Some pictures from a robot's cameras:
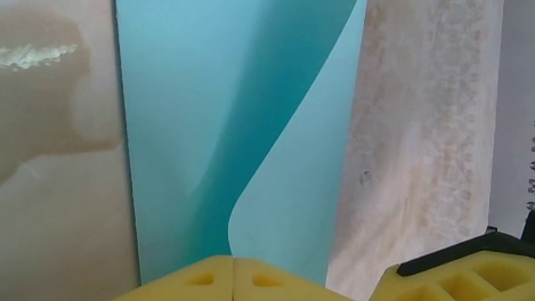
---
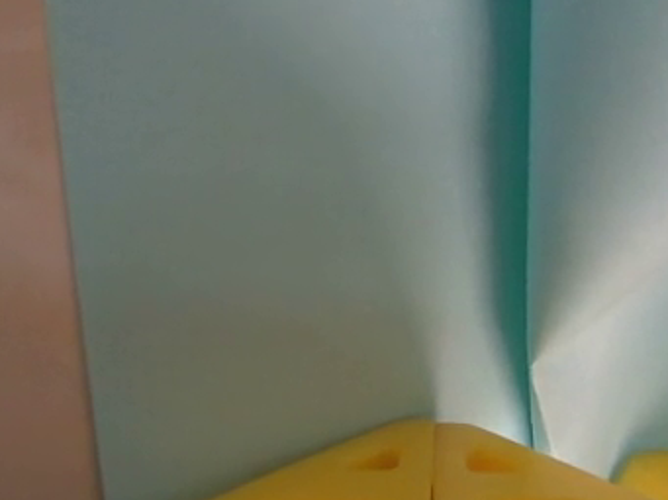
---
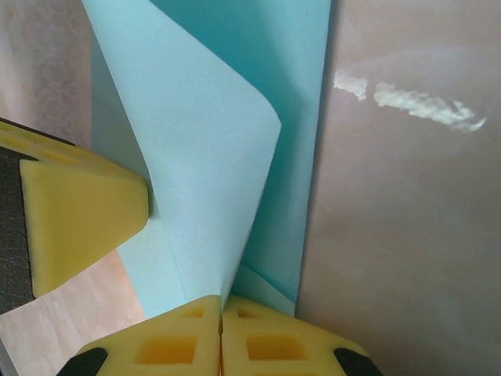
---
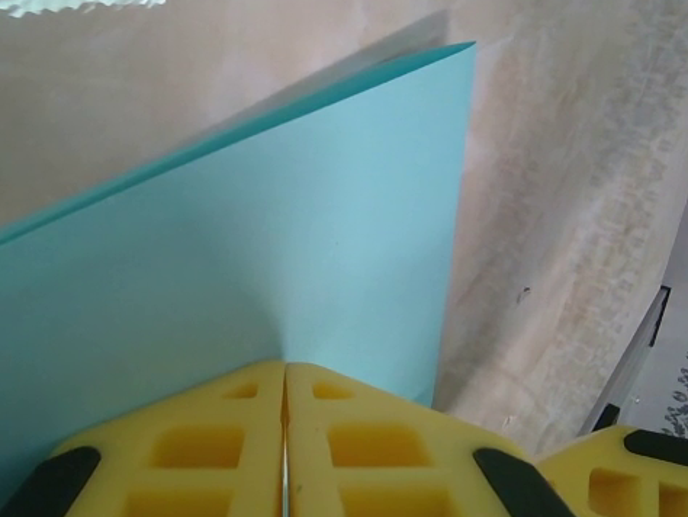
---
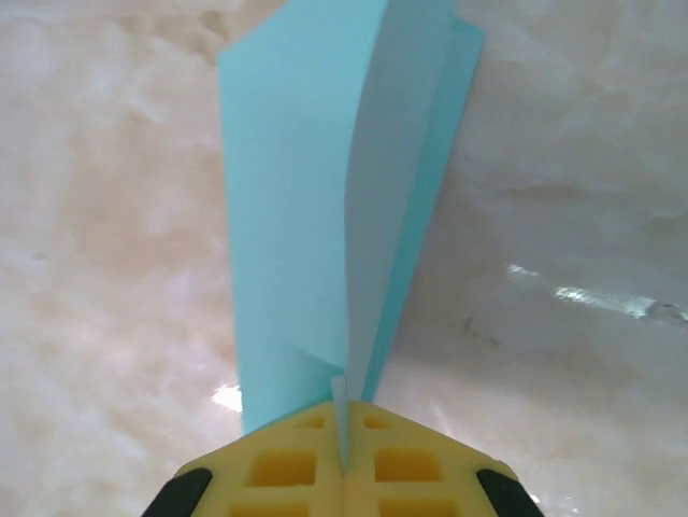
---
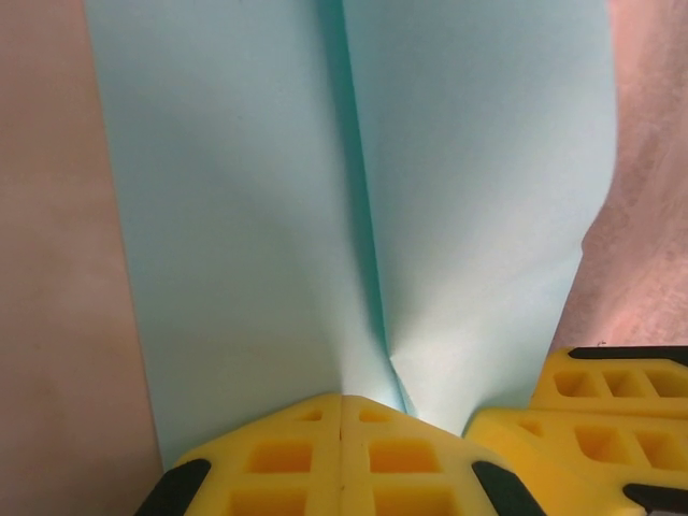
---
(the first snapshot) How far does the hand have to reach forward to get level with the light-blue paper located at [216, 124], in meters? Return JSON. {"result_m": 0.023}
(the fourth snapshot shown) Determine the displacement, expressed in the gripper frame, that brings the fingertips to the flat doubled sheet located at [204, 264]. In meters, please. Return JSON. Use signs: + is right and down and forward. {"right_m": -0.011, "down_m": -0.029, "forward_m": -0.007}
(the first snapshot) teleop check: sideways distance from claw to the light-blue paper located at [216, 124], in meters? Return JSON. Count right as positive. {"right_m": -0.004}
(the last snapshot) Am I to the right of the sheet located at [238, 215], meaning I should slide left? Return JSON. {"result": true}
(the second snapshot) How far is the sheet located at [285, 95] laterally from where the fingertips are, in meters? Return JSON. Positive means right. {"right_m": -0.012}
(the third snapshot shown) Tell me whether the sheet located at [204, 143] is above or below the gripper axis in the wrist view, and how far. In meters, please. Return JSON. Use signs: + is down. {"down_m": -0.043}
